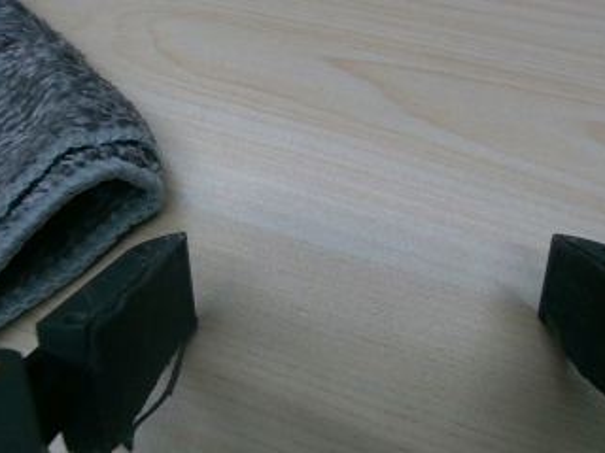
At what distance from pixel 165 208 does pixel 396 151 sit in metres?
0.07

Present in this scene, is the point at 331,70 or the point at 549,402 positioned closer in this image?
the point at 549,402

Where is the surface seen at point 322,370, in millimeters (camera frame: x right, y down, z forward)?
(5, 35, 99)

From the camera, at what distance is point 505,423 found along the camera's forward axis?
9.0cm

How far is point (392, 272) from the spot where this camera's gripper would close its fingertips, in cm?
1.0

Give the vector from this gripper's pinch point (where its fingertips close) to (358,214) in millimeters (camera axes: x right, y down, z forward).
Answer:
(0, -10, 5)

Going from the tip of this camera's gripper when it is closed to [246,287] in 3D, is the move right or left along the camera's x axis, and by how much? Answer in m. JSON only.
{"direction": "left", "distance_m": 0.031}

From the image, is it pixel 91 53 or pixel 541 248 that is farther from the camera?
pixel 91 53

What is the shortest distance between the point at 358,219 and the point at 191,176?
52 mm

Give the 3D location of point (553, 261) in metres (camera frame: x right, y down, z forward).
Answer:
(0.051, 0.007, 0.080)

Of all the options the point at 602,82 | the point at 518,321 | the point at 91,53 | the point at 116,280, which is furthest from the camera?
the point at 91,53

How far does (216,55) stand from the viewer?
149 millimetres

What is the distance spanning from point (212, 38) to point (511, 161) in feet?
0.37

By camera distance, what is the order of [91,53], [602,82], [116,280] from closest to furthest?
[116,280], [602,82], [91,53]

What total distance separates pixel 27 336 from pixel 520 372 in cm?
12.5

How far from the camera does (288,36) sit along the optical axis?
15.2 centimetres

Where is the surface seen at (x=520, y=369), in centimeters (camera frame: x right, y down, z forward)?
(5.2, 3.4, 9.5)

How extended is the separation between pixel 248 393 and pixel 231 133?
7.8 centimetres

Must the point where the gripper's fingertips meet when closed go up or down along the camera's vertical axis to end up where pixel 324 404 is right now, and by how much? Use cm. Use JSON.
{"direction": "down", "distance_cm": 3.5}

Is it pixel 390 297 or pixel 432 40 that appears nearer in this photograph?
pixel 390 297

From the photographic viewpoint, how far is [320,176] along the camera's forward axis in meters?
0.12

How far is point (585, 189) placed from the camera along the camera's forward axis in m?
0.11

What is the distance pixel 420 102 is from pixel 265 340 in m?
0.09

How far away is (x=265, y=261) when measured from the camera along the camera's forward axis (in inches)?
4.43

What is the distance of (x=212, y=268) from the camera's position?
0.11 metres

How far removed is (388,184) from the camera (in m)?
0.12

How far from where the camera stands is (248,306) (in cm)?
10.8
